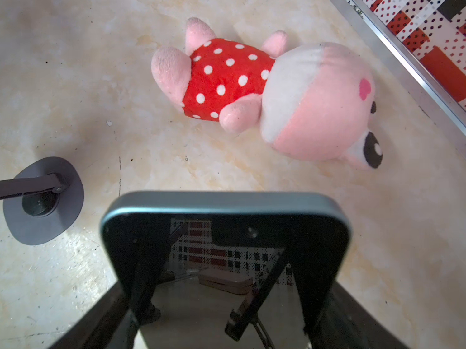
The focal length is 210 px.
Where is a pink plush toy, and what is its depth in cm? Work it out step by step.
Location: (305, 91)
Opposite edges: (151, 63), (370, 113)
Size in the image = sqrt((370 - 151)**2 + (113 - 63)**2) = 225 px
Actual size ~ 17.5 cm
Depth = focal length * actual size / size in the image = 210 * 17.5 / 225 = 16.3 cm
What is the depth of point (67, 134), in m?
0.24
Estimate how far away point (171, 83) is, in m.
0.17
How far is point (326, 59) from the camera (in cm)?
15.6
